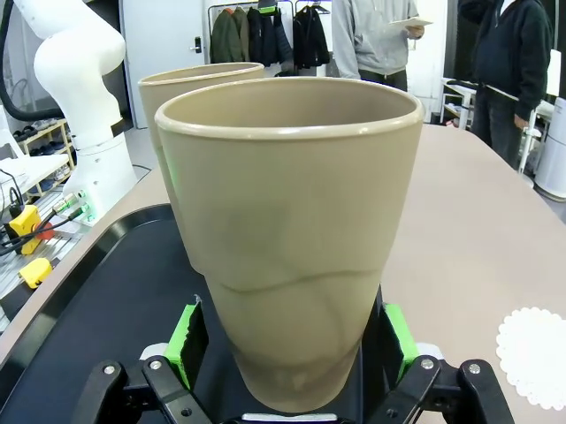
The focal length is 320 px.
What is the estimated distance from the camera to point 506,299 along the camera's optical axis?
22.0cm

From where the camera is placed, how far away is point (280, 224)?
7.8 centimetres

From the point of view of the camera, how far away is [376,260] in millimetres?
98

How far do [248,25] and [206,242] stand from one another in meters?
3.805

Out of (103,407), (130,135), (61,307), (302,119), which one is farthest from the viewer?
(130,135)

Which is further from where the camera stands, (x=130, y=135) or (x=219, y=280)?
(x=130, y=135)

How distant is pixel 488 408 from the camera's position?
65 mm

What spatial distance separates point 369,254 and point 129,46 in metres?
4.553

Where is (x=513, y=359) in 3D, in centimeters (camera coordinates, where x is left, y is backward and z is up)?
(-16.2, -17.3, -9.8)

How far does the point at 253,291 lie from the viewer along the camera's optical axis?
0.313 feet

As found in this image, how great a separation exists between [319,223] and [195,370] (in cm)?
8.2

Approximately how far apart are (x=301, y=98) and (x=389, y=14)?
171.0 cm

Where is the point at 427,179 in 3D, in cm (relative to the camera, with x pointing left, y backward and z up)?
(-19.4, -40.8, 5.6)

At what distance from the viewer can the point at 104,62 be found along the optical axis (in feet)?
1.578

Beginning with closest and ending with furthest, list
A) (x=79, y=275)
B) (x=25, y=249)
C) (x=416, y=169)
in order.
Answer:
1. (x=79, y=275)
2. (x=416, y=169)
3. (x=25, y=249)

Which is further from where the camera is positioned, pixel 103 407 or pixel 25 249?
pixel 25 249

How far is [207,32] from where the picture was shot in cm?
338.4

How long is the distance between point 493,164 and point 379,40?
1.349 meters

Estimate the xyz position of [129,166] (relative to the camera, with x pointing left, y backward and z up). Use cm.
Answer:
(31.9, -60.2, 11.2)

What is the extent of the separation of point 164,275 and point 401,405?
0.233m

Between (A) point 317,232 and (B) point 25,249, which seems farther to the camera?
(B) point 25,249

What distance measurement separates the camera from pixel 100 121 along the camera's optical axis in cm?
50.4

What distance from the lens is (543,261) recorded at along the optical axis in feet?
0.829
